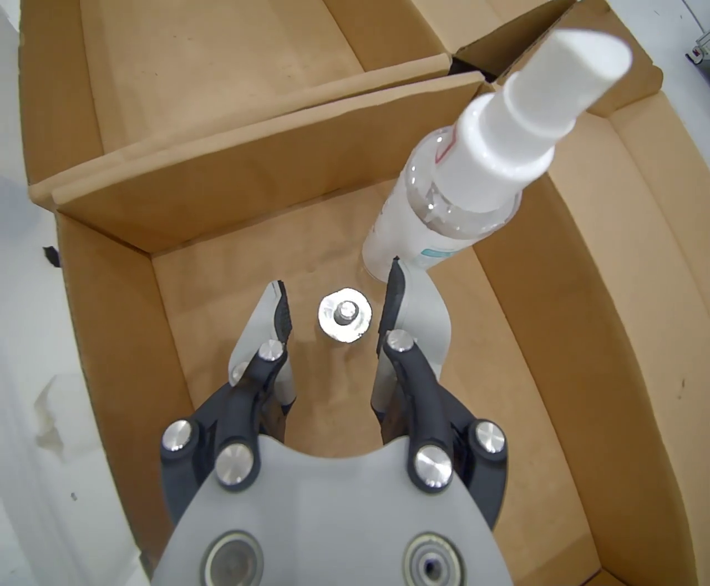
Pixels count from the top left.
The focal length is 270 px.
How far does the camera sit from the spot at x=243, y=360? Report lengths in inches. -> About 3.6in
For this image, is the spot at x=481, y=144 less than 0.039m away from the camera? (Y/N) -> N
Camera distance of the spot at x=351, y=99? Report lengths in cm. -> About 12.2cm
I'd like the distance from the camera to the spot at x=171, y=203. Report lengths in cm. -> About 13.1cm
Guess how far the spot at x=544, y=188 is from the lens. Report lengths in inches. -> About 5.0in
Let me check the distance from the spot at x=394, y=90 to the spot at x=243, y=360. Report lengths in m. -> About 0.137m
